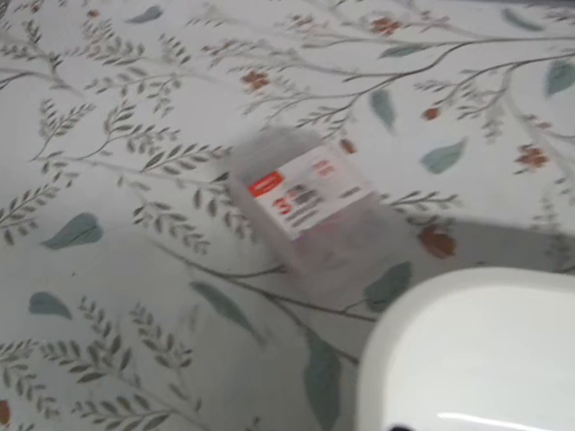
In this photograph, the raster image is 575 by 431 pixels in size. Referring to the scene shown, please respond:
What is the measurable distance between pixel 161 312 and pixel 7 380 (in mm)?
75

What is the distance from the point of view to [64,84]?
0.336 m

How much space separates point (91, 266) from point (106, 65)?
0.442ft

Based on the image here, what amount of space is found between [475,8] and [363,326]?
8.87 inches

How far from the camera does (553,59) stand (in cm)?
39.3

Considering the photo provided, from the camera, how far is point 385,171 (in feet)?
1.092

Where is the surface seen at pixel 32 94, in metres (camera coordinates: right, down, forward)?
(-0.154, -0.068, 0.328)

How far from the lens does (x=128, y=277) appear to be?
278mm

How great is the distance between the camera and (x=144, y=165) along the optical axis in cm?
31.4

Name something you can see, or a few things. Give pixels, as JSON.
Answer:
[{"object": "small clear packet", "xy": [307, 203]}]

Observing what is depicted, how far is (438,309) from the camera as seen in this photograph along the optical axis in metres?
0.223

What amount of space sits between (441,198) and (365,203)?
0.056 m

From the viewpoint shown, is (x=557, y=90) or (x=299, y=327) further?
(x=557, y=90)

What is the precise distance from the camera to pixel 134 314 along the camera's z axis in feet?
0.882

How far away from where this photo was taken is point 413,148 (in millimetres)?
344

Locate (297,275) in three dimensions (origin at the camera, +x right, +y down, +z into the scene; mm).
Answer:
(1, 24, 279)

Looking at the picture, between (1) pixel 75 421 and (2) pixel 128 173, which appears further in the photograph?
(2) pixel 128 173

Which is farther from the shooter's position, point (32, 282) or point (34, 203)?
point (34, 203)
